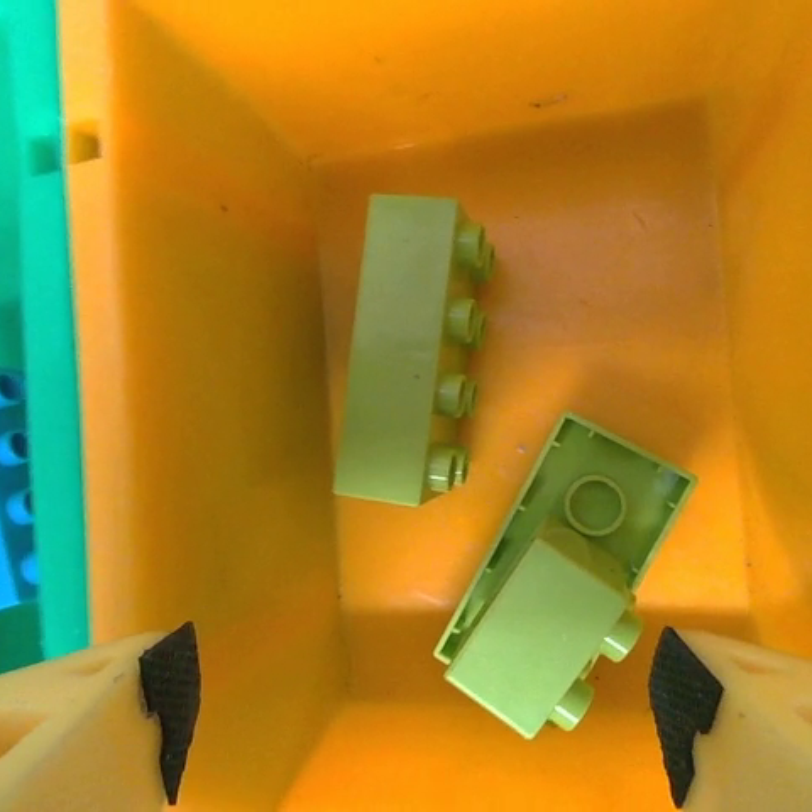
<question>Up or down relative to the camera picture to get the arm pointing at the long lime brick at (403,347)?</question>
<answer>up</answer>
<question>Measured only along the gripper's pointing direction, how far away from the fingertips is the long lime brick at (403,347) (centimeters)? A rough figure will do. Say it as you would aloud.</question>
<answer>six centimetres</answer>
